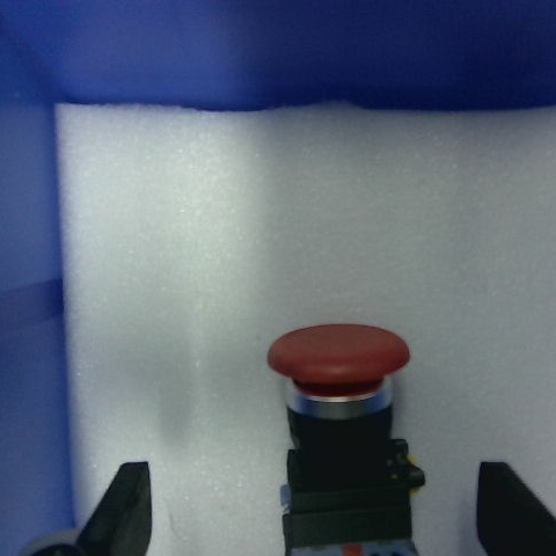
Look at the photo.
fingertip distance (the red button at (327, 358)) (inches) = 1.5
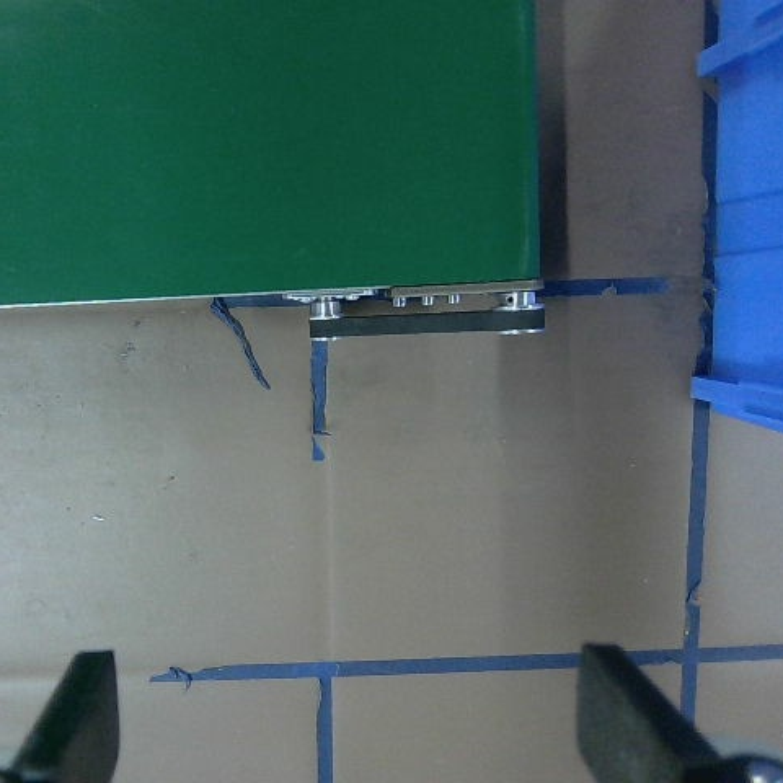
fingertip distance (the blue bin at (757, 61)) (inches) = 15.9
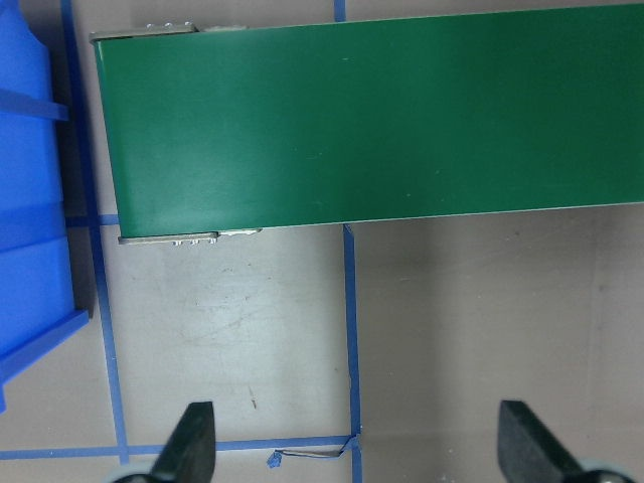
fingertip distance (the blue bin at (38, 317)) (inches) = 13.1
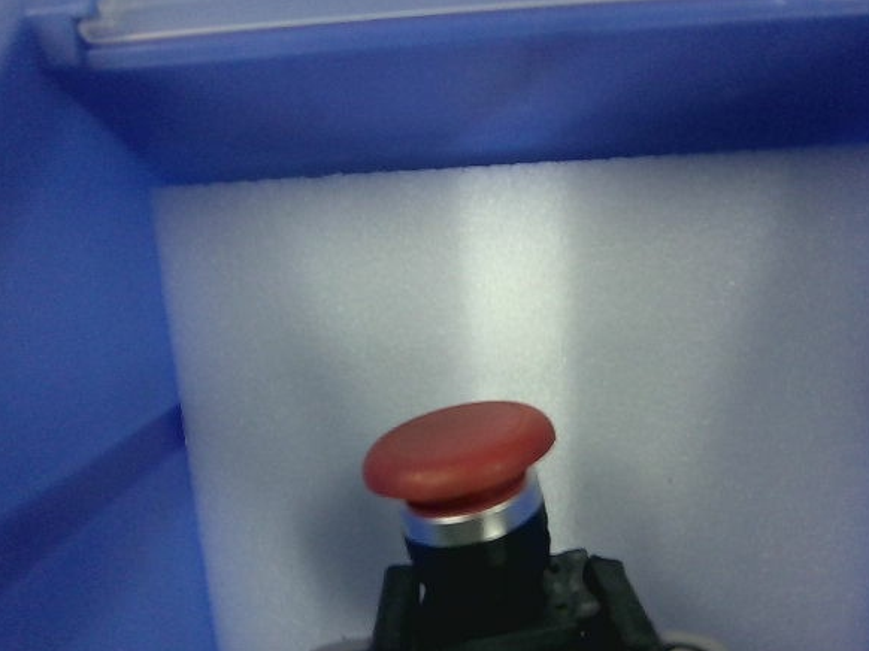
fingertip distance (the blue bin at (91, 620)) (inches) = 3.4
